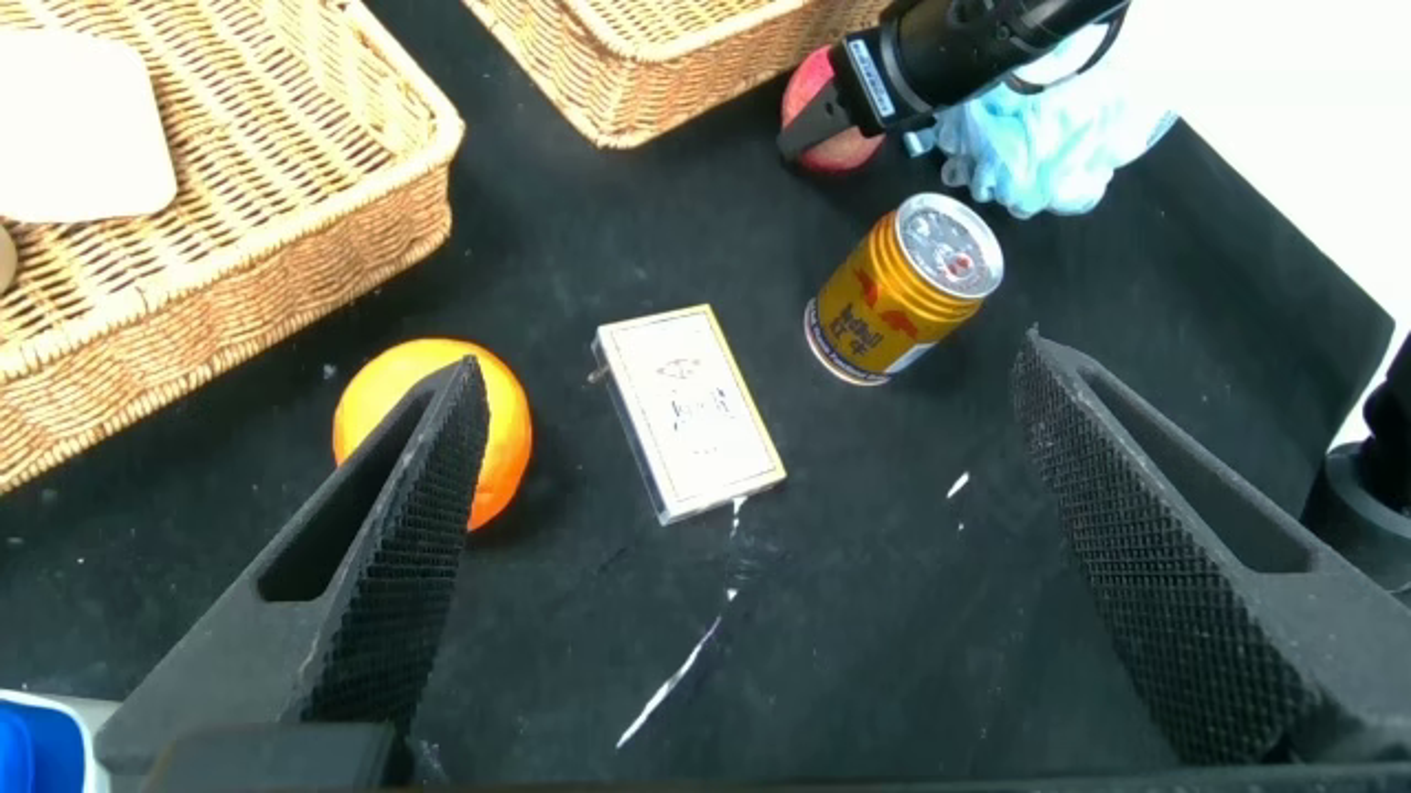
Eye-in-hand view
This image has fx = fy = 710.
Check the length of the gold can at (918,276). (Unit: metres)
Looks like 0.106 m.
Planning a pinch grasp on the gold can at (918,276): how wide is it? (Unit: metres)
That'd be about 0.062 m.
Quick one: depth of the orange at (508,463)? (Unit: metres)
It's 0.260 m away.
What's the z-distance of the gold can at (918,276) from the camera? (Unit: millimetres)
That's 329 mm.
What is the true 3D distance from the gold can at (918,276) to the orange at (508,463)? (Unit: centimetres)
About 20.2 cm apart.
